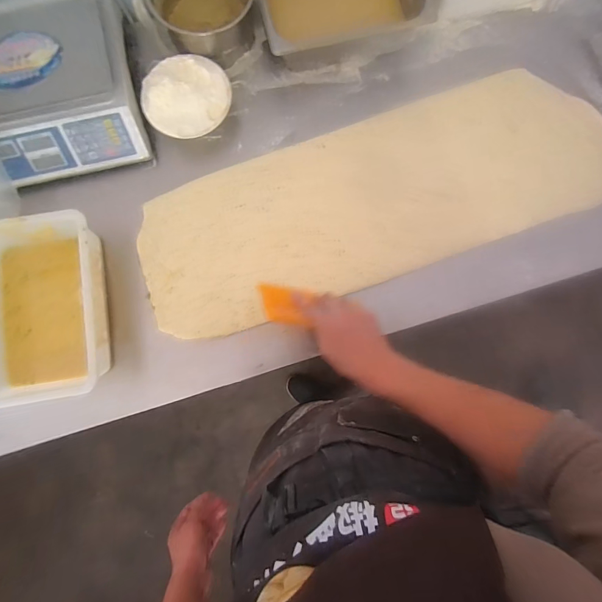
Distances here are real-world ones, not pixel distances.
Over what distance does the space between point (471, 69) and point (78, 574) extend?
2265 millimetres

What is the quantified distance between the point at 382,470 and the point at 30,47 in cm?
92.0

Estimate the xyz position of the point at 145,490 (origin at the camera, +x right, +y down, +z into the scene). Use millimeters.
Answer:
(-631, 762, 1585)

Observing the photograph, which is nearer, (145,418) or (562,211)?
(562,211)

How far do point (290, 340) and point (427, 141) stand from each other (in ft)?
1.641

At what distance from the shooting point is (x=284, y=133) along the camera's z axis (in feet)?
2.478

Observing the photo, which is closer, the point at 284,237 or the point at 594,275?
the point at 284,237

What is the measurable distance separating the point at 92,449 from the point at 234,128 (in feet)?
4.606

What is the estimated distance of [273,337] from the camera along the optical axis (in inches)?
28.09

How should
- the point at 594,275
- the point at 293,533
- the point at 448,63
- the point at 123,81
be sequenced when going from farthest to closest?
1. the point at 594,275
2. the point at 448,63
3. the point at 123,81
4. the point at 293,533

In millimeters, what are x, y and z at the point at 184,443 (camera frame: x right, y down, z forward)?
(-471, 572, 1559)

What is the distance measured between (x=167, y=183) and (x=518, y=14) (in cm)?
87.0

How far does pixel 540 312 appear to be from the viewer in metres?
1.521

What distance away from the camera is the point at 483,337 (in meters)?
1.509

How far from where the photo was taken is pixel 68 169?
0.713 m

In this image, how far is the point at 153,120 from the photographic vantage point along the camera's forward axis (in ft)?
2.268

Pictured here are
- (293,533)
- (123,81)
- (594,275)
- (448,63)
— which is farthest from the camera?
(594,275)

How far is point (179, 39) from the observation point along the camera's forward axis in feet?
2.269

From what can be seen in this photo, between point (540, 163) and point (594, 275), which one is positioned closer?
point (540, 163)

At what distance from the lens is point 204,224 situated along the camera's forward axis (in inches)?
28.34

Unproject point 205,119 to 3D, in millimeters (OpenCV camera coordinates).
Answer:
(-188, -361, 697)

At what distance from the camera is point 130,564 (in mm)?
1613

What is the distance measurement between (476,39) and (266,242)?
655mm
